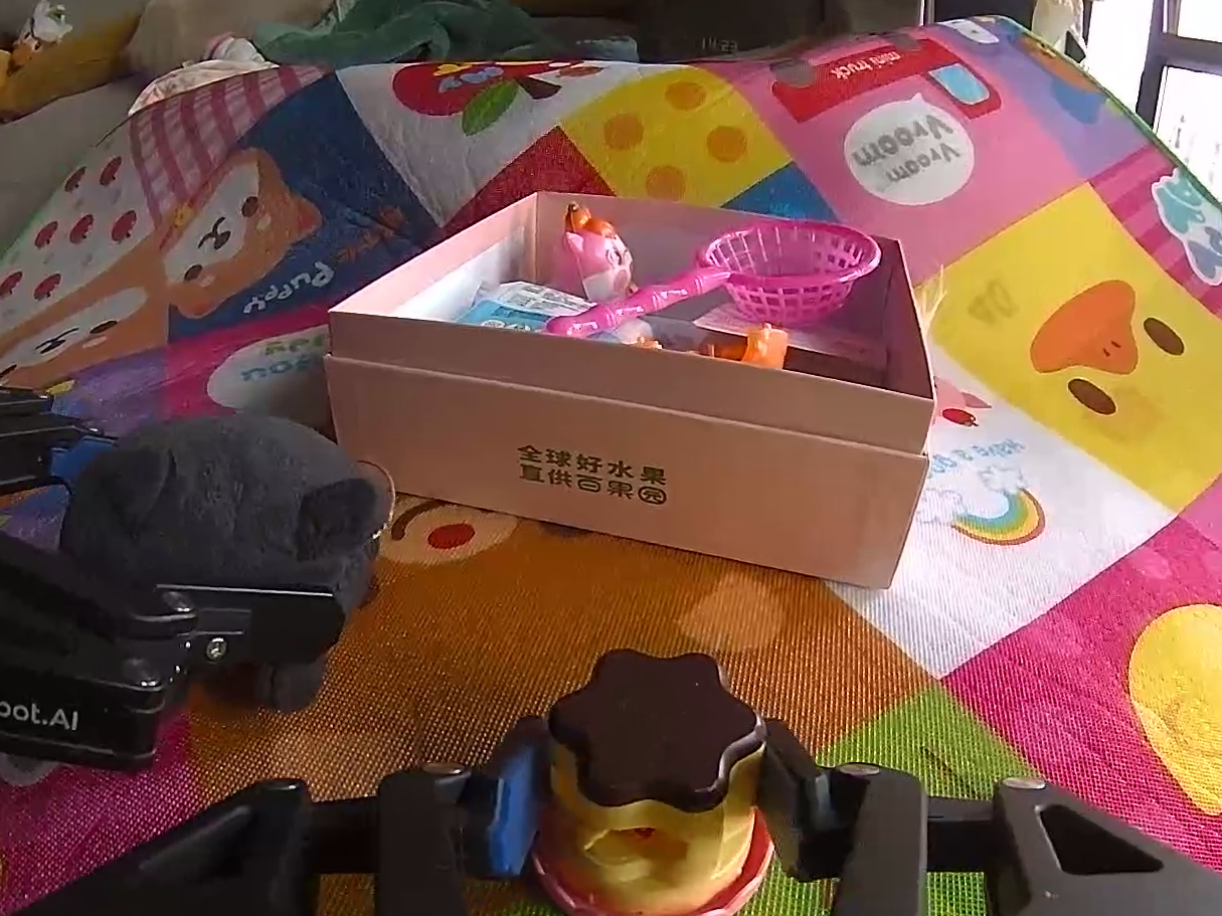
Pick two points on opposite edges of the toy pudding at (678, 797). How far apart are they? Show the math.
True size ≈ 3.3 cm
Opposite edges: (549, 791), (755, 801)
Size in the image = √((755 − 549)² + (801 − 791)²) = 206 px
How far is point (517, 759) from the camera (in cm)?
11.1
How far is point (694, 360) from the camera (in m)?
0.206
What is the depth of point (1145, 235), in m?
0.394
